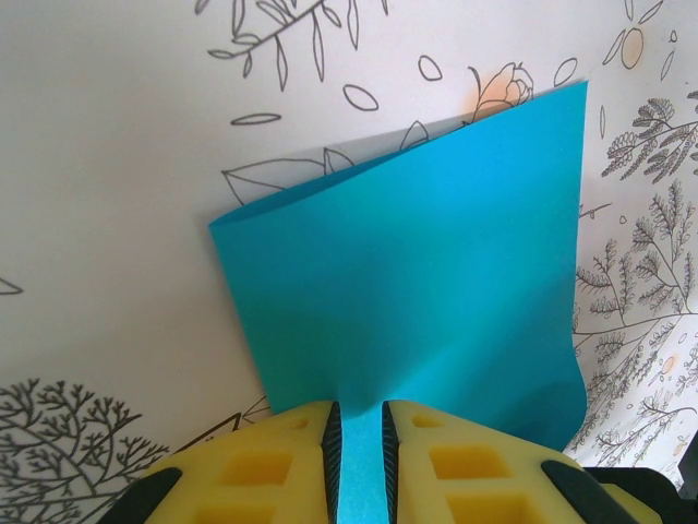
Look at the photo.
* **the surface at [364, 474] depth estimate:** 4.0 in.
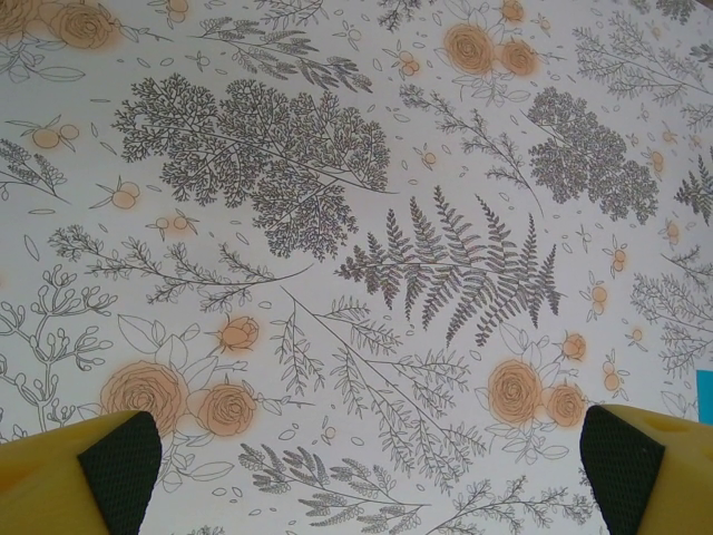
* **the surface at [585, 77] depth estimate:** 13.3 in.
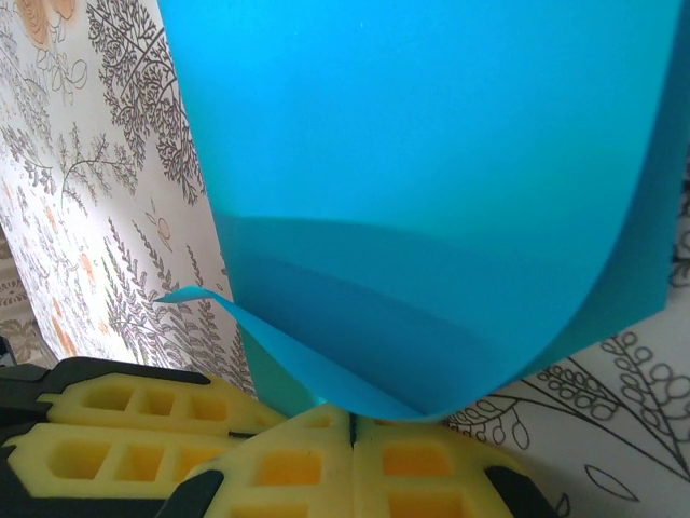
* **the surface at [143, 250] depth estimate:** 6.3 in.
